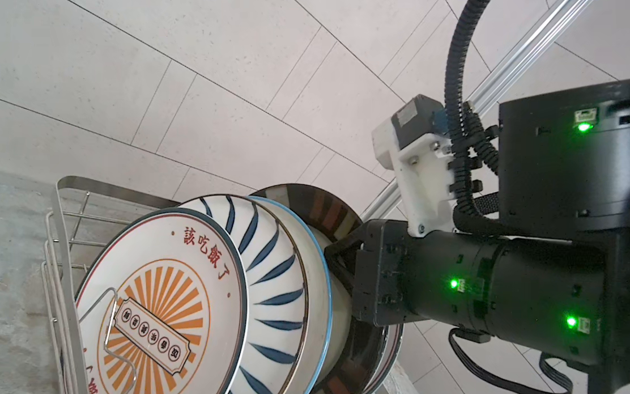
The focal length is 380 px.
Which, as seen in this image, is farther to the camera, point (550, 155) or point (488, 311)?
point (488, 311)

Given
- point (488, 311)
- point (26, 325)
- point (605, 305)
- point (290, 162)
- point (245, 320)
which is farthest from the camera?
point (290, 162)

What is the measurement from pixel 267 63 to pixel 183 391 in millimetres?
417

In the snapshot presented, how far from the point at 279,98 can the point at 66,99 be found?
0.934 feet

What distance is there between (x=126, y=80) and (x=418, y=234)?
379 mm

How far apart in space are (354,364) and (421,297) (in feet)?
0.309

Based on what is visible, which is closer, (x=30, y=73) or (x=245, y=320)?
(x=245, y=320)

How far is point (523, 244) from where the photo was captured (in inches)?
8.54

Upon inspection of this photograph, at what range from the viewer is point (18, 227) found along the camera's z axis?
362mm

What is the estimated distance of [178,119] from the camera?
51.7 cm

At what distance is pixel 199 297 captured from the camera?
27.4 cm

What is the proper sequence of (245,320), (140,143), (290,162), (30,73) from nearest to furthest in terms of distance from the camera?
1. (245,320)
2. (30,73)
3. (140,143)
4. (290,162)

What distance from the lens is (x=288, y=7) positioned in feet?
1.659

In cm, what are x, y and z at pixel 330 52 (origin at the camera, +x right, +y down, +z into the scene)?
(1.6, -19.0, 58.2)

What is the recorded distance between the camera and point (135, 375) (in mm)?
263

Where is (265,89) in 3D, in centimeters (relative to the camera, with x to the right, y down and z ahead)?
(-7.6, -14.1, 56.3)

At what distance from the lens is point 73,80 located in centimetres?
41.6

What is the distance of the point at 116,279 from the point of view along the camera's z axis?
0.308 m

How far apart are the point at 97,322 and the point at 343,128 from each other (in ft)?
1.672

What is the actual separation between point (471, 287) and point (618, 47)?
0.706 meters

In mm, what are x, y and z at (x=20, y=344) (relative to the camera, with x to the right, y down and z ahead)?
(-251, 116, 281)

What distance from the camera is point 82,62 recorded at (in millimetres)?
410

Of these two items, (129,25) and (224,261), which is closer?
(224,261)
